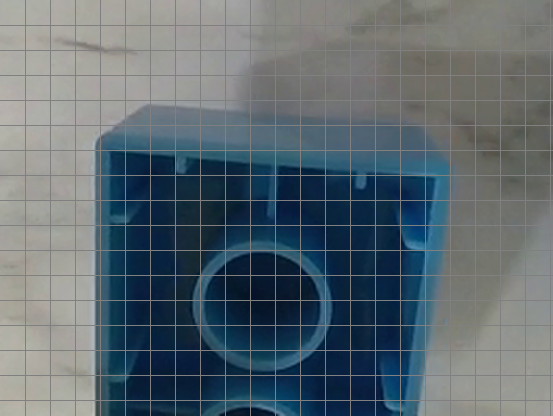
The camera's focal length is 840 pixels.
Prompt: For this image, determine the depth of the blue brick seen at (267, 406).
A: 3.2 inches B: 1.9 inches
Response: A

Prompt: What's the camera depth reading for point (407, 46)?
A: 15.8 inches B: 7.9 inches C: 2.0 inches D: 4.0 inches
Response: D

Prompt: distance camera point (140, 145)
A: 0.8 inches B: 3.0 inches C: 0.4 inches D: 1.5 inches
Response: B

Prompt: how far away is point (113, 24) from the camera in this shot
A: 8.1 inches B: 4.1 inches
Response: B

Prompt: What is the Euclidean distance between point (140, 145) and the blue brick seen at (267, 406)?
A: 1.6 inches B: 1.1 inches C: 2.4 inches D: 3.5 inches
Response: B

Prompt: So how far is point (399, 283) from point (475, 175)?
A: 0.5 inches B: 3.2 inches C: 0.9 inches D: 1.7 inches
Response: C

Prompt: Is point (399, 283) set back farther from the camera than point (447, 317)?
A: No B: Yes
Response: A

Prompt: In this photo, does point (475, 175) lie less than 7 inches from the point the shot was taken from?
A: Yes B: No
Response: A

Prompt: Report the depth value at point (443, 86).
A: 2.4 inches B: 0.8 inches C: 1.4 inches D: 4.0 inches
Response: D

